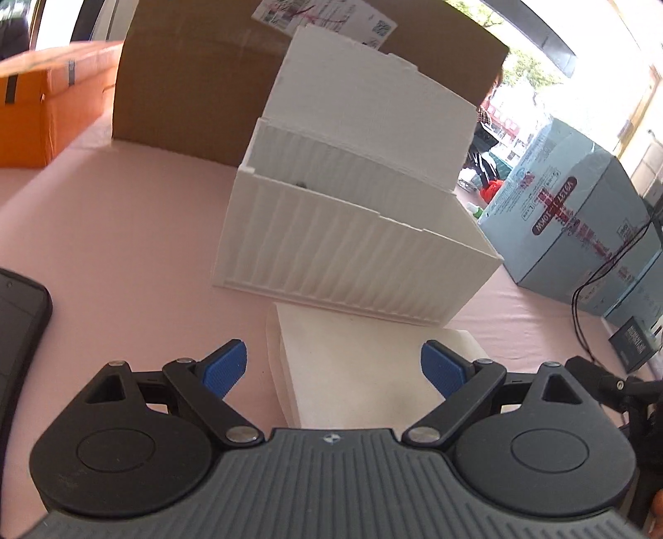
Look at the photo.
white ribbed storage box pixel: (352, 245)
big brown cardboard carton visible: Yes
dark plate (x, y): No dark plate in view
